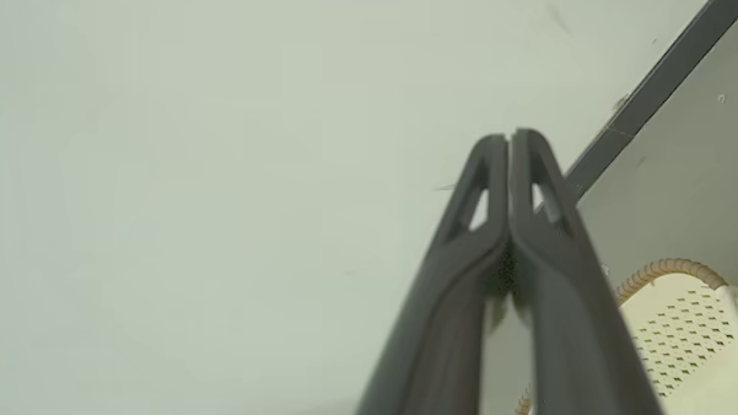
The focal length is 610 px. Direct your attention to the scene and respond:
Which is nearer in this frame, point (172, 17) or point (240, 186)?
point (172, 17)

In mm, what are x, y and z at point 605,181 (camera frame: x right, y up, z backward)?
(267, 28, -659)

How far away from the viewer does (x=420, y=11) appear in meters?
0.555

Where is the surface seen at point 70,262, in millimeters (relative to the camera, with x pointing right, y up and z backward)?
(-343, -59, -789)

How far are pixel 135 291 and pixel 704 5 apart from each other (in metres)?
0.768

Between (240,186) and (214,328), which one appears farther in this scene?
(214,328)

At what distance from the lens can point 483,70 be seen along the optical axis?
2.034 feet

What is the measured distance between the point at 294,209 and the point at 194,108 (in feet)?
0.622

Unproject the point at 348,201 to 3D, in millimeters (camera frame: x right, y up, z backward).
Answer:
(-24, 9, -766)

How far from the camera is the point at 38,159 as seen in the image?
25.81 inches

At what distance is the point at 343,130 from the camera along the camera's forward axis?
2.194 feet

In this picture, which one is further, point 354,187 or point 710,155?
point 354,187

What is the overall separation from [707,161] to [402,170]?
344 mm

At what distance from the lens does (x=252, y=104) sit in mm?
628

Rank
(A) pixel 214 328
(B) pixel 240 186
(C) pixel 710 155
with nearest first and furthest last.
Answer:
1. (C) pixel 710 155
2. (B) pixel 240 186
3. (A) pixel 214 328

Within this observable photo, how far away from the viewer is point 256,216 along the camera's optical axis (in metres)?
0.768

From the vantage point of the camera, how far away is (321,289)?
0.910m

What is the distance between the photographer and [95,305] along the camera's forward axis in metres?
0.864

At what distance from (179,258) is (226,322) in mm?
167

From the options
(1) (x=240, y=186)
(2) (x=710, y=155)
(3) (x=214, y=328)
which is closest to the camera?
(2) (x=710, y=155)

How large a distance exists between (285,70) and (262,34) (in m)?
0.046

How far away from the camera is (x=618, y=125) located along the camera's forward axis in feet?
2.130

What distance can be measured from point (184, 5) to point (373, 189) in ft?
1.025
